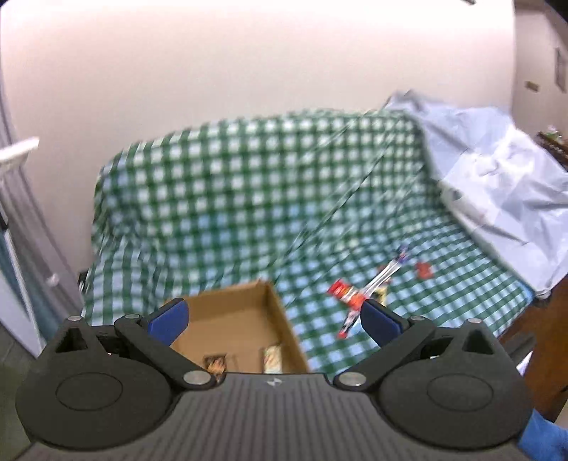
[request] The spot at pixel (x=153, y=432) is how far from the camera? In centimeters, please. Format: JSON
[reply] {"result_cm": 3.8}
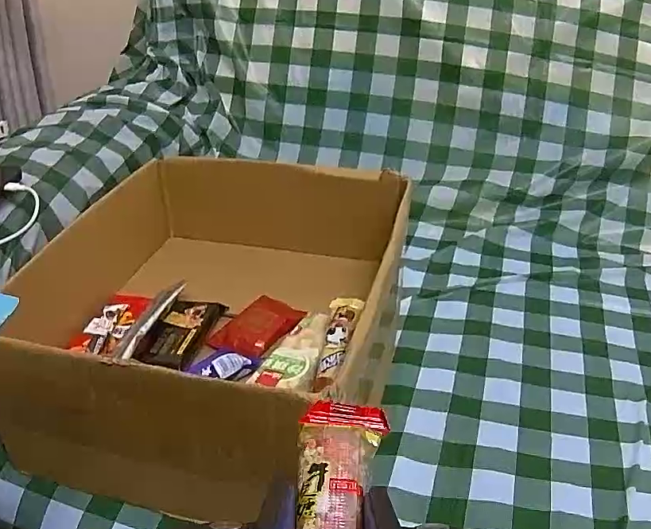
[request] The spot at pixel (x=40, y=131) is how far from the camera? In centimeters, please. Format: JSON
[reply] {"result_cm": 65.3}
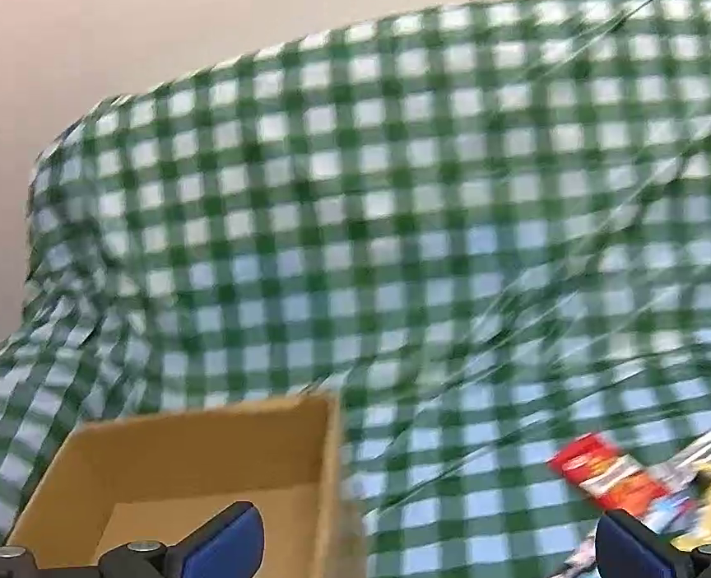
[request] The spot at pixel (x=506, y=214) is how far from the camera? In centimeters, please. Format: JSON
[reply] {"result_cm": 72.4}
